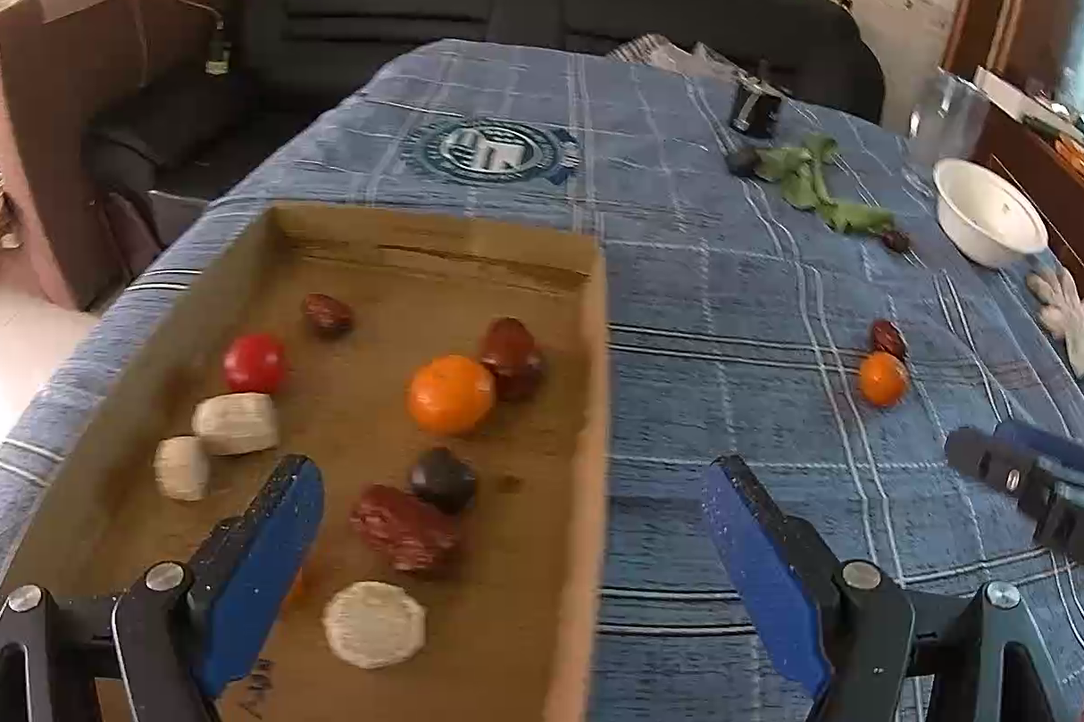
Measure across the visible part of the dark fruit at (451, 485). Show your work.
Real span: about 2.5 cm
Endpoints: (417, 462), (471, 498)
Span in pixels = sqrt((471 - 417)^2 + (498 - 462)^2) = 65 px
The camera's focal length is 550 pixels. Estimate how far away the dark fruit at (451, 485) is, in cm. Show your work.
Distance from the camera = focal length * real span / span in pixels = 550 * 2.5 / 65 = 21.2 cm
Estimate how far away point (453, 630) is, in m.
0.17
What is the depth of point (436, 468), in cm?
20.4
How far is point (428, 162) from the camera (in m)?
0.44
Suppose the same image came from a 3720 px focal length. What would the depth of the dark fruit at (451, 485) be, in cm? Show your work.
Distance from the camera = focal length * real span / span in pixels = 3720 * 2.5 / 65 = 143.1 cm
